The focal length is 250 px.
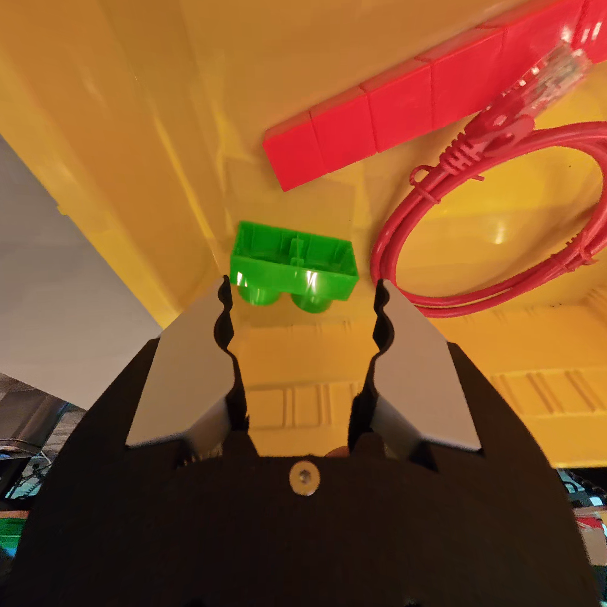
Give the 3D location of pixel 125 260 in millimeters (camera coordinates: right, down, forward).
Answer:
(-68, -16, 97)

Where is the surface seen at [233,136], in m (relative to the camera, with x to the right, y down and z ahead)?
(-0.030, -0.072, 0.110)

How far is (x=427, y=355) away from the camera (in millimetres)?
83

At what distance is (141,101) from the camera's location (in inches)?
3.87

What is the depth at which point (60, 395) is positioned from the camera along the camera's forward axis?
0.301m

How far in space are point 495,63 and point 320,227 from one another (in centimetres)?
8.8

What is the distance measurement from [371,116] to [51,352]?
315 millimetres

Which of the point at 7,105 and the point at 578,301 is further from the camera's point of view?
the point at 578,301

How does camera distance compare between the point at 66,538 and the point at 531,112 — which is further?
the point at 531,112

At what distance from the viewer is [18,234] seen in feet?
0.478

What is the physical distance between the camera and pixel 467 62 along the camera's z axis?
81 mm

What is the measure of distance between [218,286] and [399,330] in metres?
0.080

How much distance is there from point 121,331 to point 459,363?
0.241m

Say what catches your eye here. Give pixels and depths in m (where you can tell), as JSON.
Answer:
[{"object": "green block", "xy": [292, 266], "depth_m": 0.130}, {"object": "coiled red cable", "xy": [492, 229]}, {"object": "long red bar", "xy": [377, 111], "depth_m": 0.089}]

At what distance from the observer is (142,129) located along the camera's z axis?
3.89 inches

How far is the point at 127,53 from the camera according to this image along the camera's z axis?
0.090 metres

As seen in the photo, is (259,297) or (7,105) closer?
(7,105)

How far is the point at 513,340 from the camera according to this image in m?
0.182
